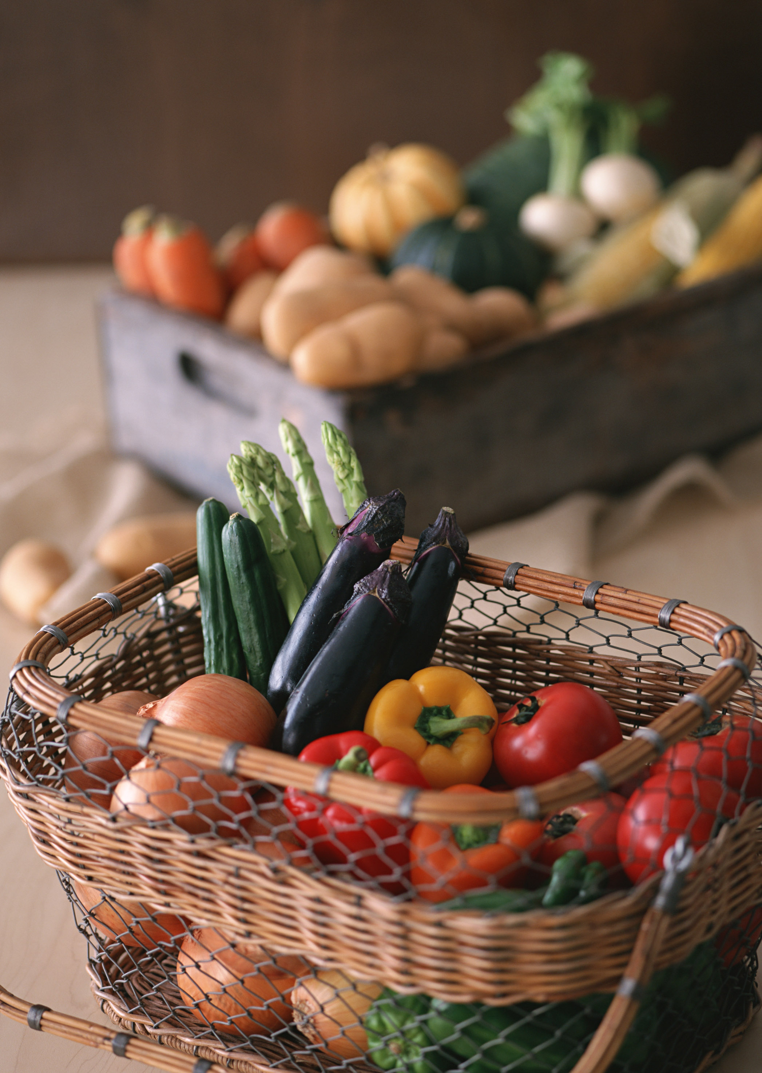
Q1. check: width of the red bell pepper at (352, 823) < 5 cm?
A1. No.

Q2. check: width of the dark green cucumber at (254, 598) < 1.2 cm?
A2. No.

Q3. check: width of the asparagus spear at (268, 534) < 3 cm?
A3. Yes.

